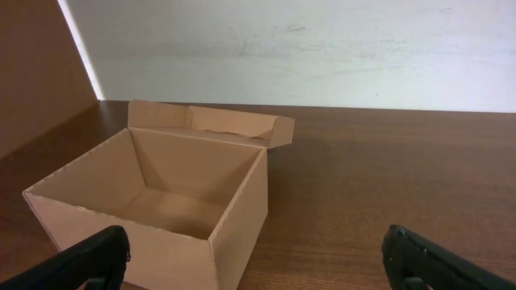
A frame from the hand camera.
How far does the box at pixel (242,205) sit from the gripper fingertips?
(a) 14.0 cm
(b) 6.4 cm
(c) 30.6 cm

a

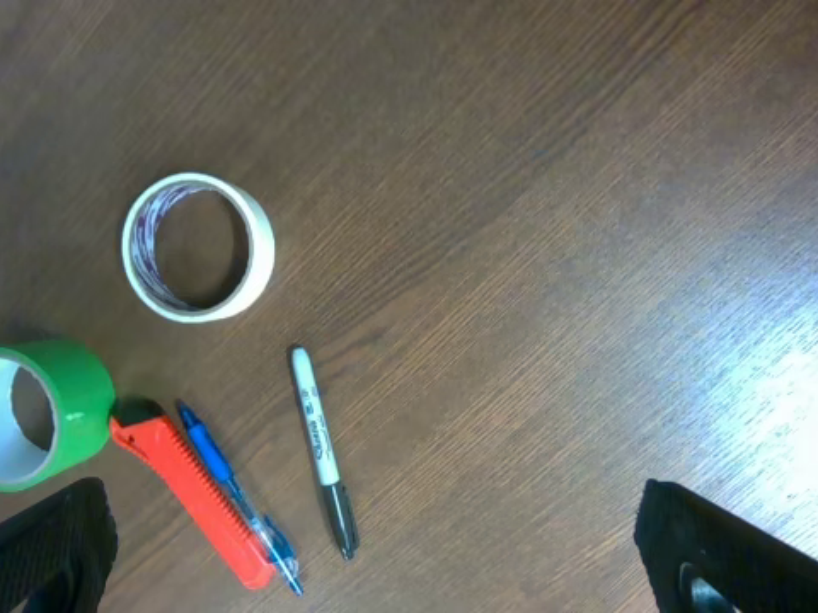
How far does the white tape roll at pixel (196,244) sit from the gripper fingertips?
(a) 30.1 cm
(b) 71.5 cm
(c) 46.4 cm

a

